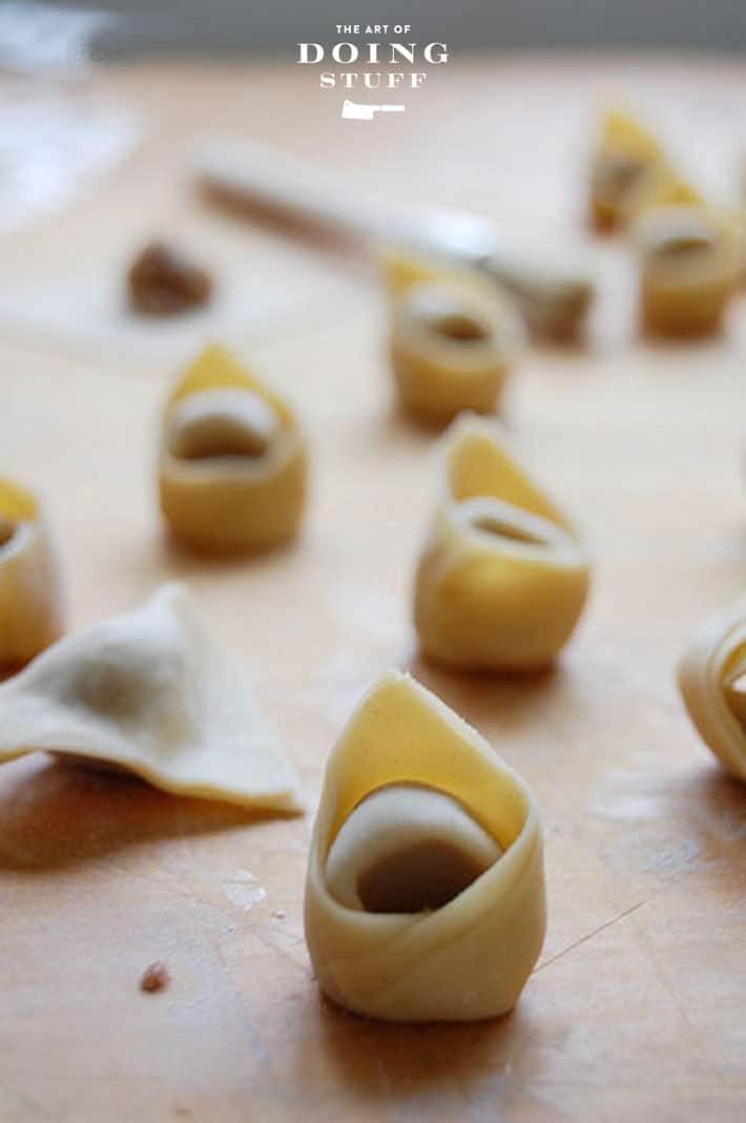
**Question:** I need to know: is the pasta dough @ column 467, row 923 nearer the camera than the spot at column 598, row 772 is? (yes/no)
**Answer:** yes

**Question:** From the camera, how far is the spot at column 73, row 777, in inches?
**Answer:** Around 13.0 in.

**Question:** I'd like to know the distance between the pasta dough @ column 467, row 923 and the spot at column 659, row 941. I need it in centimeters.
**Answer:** My estimate is 3.4 cm.

